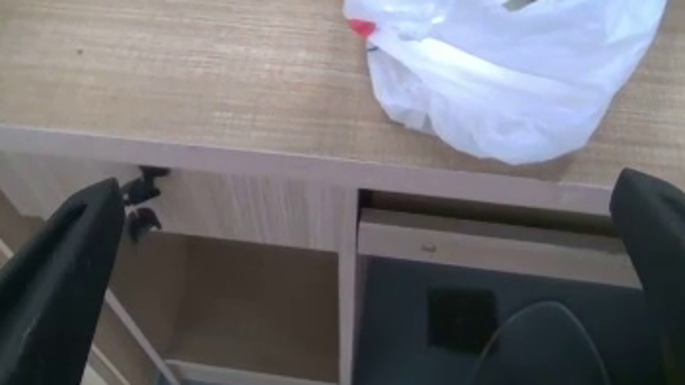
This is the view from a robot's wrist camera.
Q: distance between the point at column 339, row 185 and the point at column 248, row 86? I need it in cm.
roughly 8.4 cm
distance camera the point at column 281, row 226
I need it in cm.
I'd estimate 45.5 cm.
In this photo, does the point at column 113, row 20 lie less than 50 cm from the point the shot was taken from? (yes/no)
yes
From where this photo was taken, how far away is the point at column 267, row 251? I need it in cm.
I'd say 93.6 cm.
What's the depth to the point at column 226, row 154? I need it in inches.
14.4 in from the camera.
